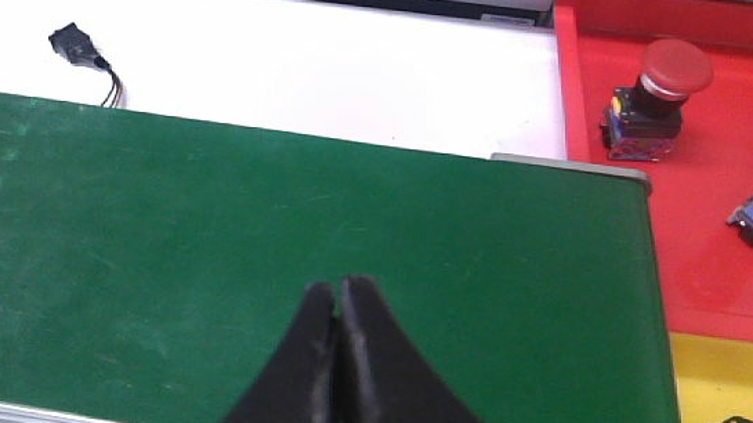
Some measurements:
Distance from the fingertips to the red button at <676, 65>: 0.31 m.
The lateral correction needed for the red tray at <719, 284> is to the right.
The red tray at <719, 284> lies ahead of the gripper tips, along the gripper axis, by 0.22 m.
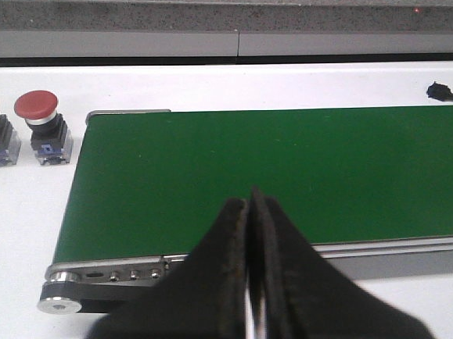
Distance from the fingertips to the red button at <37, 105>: 0.33 m.
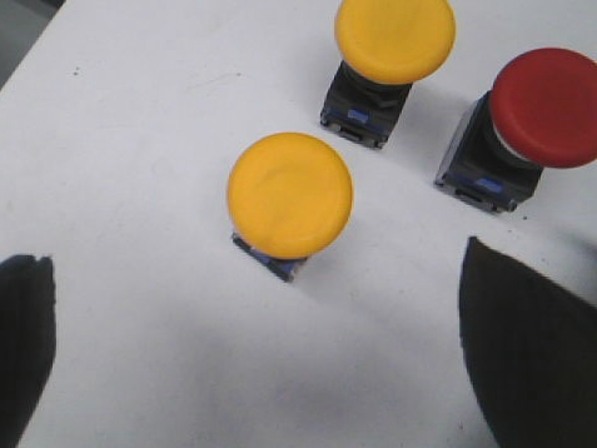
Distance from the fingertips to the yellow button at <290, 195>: 0.07 m.
